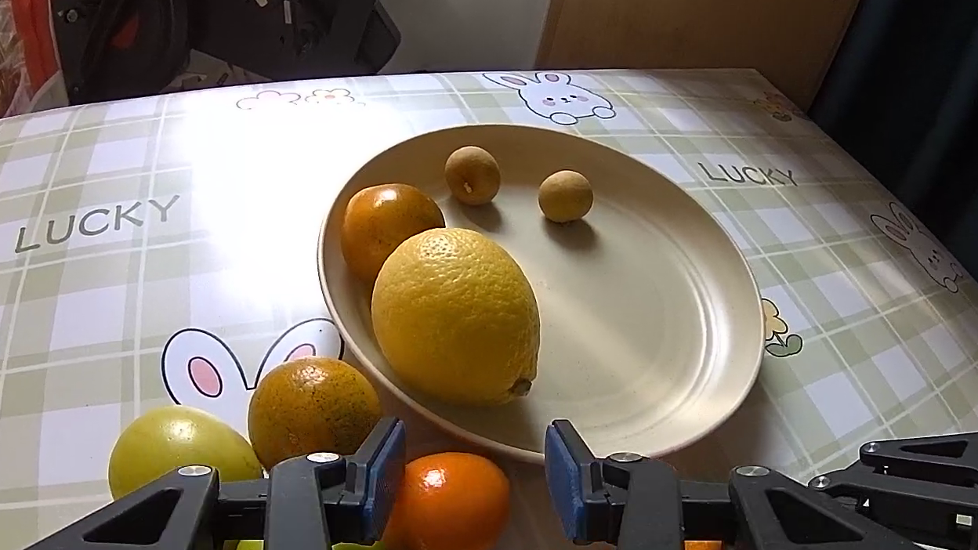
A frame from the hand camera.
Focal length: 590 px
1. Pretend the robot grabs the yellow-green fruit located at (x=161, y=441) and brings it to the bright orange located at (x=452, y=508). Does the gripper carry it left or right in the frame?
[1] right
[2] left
[1] right
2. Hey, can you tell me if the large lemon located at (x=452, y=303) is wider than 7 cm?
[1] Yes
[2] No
[2] No
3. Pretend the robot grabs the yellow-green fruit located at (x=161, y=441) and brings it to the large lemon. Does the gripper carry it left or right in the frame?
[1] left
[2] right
[2] right
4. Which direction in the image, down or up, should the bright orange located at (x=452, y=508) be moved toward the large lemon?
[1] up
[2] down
[1] up
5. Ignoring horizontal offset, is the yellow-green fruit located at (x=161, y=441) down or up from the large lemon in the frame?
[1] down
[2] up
[1] down
